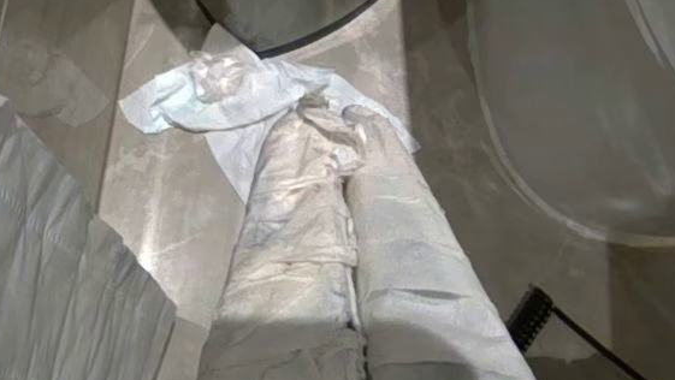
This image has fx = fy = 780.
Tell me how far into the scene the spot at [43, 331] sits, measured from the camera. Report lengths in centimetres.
Approx. 30.8 cm.
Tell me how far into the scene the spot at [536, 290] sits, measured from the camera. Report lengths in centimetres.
Approx. 74.2 cm.
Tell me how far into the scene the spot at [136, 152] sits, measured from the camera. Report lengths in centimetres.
Approx. 73.5 cm.
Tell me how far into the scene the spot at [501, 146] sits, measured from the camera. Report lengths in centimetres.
Approx. 77.3 cm.
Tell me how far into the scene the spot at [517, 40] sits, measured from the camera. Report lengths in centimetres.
Approx. 69.0 cm.
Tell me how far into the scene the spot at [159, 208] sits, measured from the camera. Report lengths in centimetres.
Approx. 72.3 cm.
